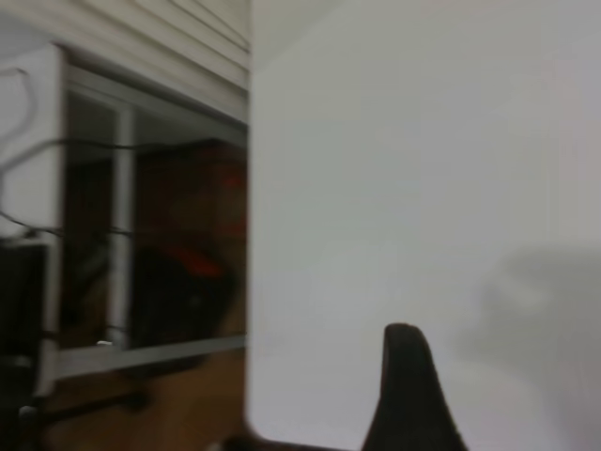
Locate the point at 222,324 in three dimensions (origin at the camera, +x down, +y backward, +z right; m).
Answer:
(0.301, -1.872, -0.276)

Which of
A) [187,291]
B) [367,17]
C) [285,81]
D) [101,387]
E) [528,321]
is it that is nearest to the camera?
[528,321]

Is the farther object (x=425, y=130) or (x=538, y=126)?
(x=425, y=130)

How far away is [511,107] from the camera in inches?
21.23

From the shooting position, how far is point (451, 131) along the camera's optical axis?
566 mm

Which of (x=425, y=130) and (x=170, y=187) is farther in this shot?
(x=170, y=187)

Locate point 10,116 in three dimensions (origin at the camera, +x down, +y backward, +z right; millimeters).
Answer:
(-174, -869, -443)

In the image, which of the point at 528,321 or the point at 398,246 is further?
the point at 398,246

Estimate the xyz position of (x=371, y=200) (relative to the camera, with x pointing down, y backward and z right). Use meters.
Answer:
(-0.033, -0.601, 0.068)

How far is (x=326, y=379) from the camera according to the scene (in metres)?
0.612

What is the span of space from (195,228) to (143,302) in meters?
0.441

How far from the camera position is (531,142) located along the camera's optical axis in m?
0.529

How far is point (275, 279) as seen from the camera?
65.1 cm

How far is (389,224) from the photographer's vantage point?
0.590 m

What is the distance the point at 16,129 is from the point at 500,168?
0.699 m

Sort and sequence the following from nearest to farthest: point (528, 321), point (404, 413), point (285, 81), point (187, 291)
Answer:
point (404, 413), point (528, 321), point (285, 81), point (187, 291)

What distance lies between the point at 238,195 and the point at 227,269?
262mm

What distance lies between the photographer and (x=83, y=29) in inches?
26.65

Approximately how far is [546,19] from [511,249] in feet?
0.696

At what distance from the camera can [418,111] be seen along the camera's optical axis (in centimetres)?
58.3

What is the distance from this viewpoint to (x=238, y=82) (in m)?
0.776

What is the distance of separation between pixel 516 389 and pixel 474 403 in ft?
0.132

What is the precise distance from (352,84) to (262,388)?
1.151ft
